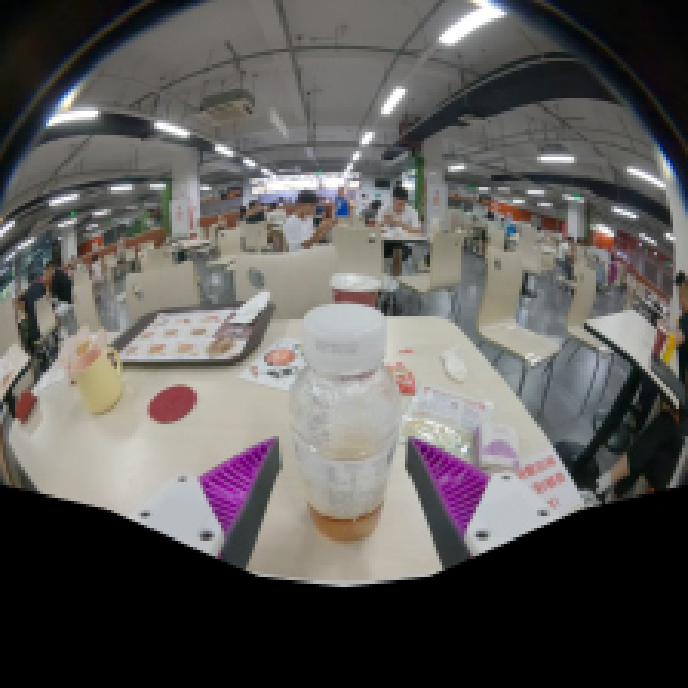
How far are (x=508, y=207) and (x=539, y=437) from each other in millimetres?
8595

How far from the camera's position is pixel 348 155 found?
6715 millimetres

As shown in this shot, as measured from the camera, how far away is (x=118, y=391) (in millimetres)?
343

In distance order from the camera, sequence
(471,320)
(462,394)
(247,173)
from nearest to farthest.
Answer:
1. (462,394)
2. (471,320)
3. (247,173)

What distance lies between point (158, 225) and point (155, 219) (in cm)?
25.1

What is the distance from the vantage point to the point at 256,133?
15.536 feet

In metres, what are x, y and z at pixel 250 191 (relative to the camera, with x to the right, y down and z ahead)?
(-2.929, -4.708, 7.034)

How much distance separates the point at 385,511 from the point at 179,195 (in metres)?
8.012

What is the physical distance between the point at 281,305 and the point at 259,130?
6.457 m

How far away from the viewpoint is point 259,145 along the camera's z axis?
219.88 inches

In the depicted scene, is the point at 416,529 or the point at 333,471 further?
the point at 416,529

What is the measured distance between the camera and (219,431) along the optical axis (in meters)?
0.317

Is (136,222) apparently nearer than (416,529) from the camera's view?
No

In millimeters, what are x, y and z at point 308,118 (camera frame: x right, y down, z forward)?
(-809, -5095, 4394)

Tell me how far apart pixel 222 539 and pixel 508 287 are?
1.598 metres

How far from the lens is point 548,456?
25.1 cm

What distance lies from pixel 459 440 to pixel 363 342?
0.852 feet

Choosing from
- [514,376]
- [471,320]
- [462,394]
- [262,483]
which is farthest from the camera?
[471,320]

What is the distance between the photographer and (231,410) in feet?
1.169

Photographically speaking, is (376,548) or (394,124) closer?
(376,548)

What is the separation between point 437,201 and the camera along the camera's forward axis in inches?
241.02

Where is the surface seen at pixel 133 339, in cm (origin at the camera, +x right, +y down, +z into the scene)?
(-55.9, -1.0, 54.6)

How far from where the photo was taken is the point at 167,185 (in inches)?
203.08
